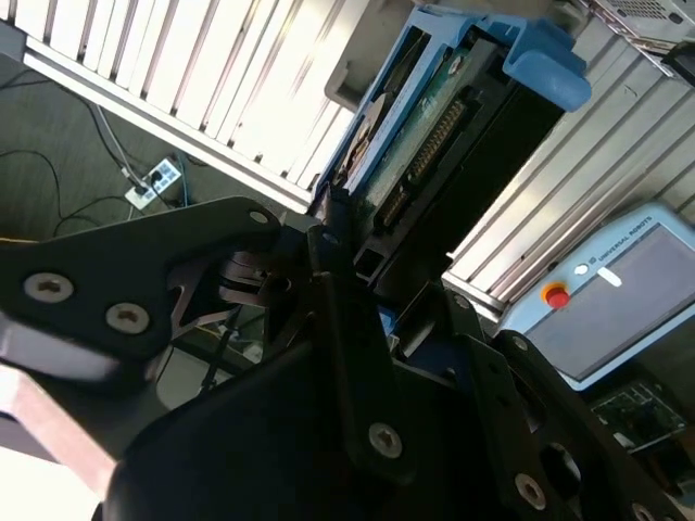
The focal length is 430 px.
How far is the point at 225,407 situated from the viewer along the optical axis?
66 mm

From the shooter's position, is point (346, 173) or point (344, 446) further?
point (346, 173)

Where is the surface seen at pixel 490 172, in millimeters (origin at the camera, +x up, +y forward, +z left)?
(23, 113, -38)

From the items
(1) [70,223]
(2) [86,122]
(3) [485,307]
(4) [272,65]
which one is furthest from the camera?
(1) [70,223]

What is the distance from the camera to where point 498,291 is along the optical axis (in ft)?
2.209

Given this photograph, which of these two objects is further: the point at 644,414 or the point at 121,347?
the point at 644,414

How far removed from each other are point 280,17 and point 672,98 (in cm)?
46.9

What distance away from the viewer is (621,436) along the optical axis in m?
2.007

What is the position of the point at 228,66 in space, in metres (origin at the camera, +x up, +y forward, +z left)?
(0.231, 0.515, 0.140)

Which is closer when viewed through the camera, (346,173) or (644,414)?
(346,173)

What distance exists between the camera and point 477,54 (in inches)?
4.38

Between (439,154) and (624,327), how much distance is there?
27.04 inches

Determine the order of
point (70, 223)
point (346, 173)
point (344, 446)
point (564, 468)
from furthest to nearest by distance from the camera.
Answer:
point (70, 223)
point (346, 173)
point (564, 468)
point (344, 446)

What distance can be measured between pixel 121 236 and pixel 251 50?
0.489 metres

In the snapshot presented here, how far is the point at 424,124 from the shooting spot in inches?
4.91

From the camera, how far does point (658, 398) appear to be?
73.05 inches

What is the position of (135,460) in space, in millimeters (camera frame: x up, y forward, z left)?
(-26, 55, 27)

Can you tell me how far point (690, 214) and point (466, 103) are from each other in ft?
2.129

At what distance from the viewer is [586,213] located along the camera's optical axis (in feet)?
1.937

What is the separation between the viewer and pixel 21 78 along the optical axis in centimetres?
135.3

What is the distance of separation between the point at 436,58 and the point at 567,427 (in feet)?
0.377

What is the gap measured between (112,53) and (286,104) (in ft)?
0.705

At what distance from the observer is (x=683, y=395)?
192.4cm
